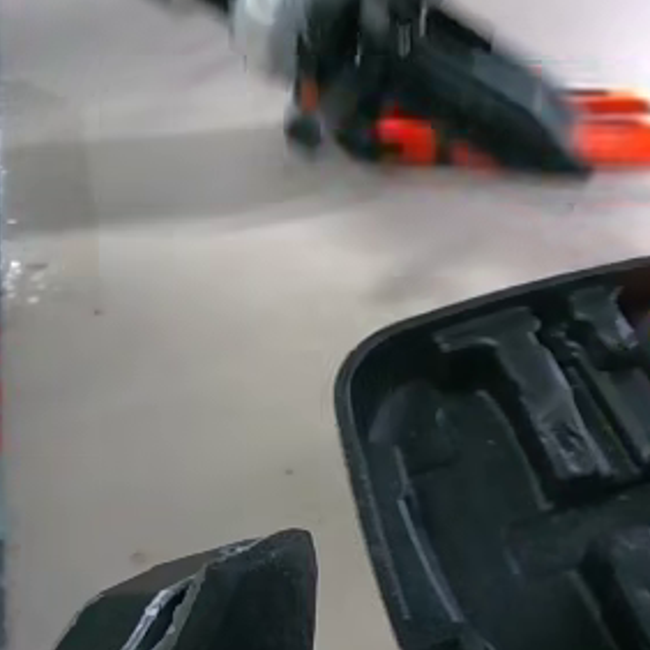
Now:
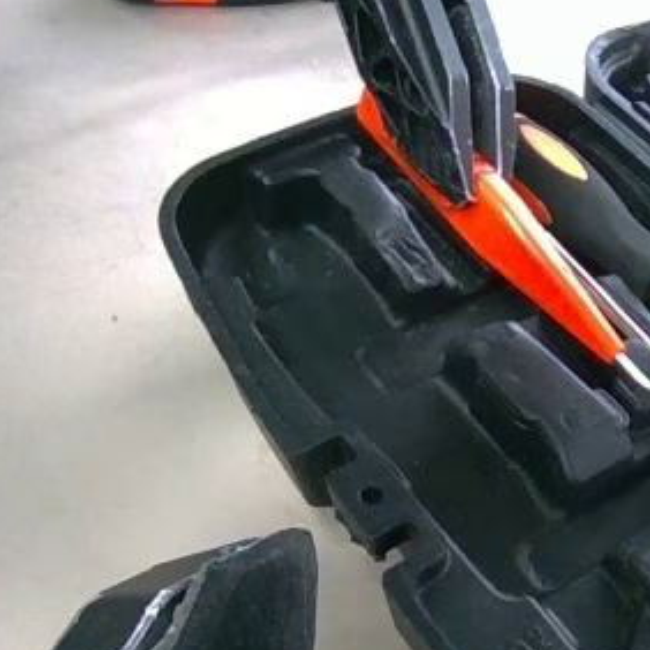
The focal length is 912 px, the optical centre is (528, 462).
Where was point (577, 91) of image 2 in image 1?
out of view
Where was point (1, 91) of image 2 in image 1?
[235, 235]
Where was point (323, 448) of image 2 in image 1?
[440, 648]
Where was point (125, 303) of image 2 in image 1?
[302, 457]
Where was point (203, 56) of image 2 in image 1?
[415, 212]
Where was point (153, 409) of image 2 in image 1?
hidden
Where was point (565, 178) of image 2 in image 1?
out of view
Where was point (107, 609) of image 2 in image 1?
on the gripper
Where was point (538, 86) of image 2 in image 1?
out of view
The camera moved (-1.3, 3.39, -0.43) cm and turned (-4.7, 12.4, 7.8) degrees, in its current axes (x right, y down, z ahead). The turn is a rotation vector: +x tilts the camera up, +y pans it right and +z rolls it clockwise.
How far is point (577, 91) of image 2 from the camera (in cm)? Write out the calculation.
Match in image 1: out of view, so can't triangulate
Depth: about 32.4 cm
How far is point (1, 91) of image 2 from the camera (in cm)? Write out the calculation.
Match in image 1: (235, 235)
Lens distortion: too large to triangulate
Depth: about 29.7 cm
